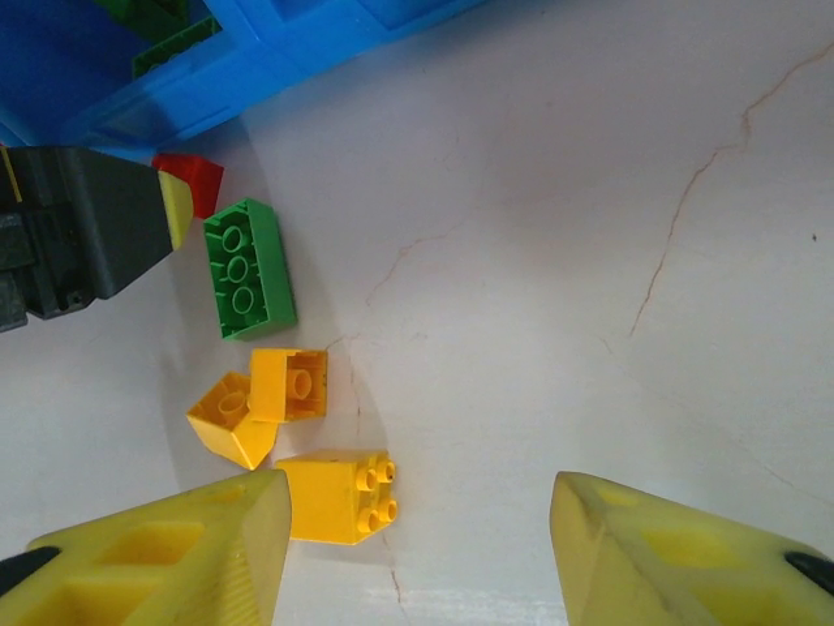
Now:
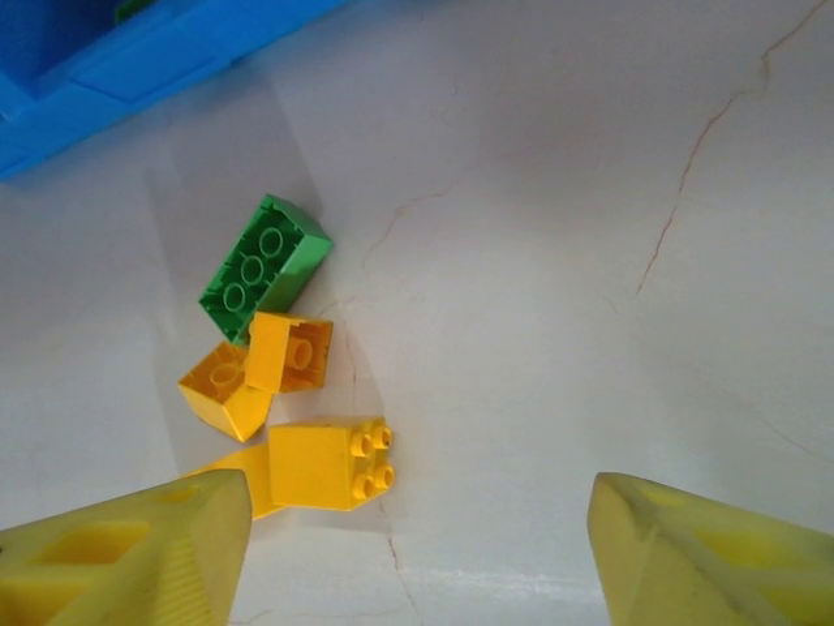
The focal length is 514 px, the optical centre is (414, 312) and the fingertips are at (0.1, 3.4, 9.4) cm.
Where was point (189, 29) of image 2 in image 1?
[204, 81]
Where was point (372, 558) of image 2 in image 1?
[375, 591]
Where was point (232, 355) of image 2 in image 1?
[238, 384]
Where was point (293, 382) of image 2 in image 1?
[297, 412]
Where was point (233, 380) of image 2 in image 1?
[241, 407]
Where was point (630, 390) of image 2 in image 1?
[625, 427]
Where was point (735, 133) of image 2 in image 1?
[720, 184]
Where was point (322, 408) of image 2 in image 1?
[327, 442]
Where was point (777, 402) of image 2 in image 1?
[765, 440]
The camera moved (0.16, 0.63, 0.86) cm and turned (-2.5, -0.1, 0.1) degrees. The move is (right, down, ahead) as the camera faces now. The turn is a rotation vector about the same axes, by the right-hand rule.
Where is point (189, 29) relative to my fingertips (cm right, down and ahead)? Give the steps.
In image 1: (204, 81)
Lens distortion: small
Corrected for the turn = (204, 81) rotated by (2.5, 0.1, -0.1) degrees = (200, 54)
Shift in y = 54 - 29 = 25 px
Pixels from centre = 54 - 312 = -258 px
Depth = (focal length · move down - pixels from centre · move ahead) / shift = (514 · 0.63 - (-258) · 0.86) / 25 = (323.82 - (-221.88)) / 25 = 545.7 / 25 = 21.8 cm
Right of the camera ≈ -9.7 cm
Down from the camera ≈ -12.2 cm
Offset = (right, down, depth) - fingertips = (-9.7, -12.2, 21.8) - (0.1, 3.4, 9.4) = (-9.8, -15.6, 12.4) cm
Between the fingers? no
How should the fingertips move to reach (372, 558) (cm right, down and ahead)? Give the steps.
In image 1: (375, 591)
Lens distortion: small
Corrected for the turn = (375, 591) rotated by (2.5, 0.1, -0.1) degrees = (377, 563)
Shift in x = 377 - 372 = 5 px, too small to triangulate
Depth ≈ 22.2 cm
Right of the camera = (x - centre x) · depth / focal length = (372 - 414) · 22.2 / 514 = -1.8 cm
Down from the camera = (y - centre y) · depth / focal length = (558 - 312) · 22.2 / 514 = 10.6 cm
Offset = (right, down, depth) - fingertips = (-1.8, 10.6, 22.2) - (0.1, 3.4, 9.4) = (-1.9, 7.2, 12.8) cm
Between the fingers? no
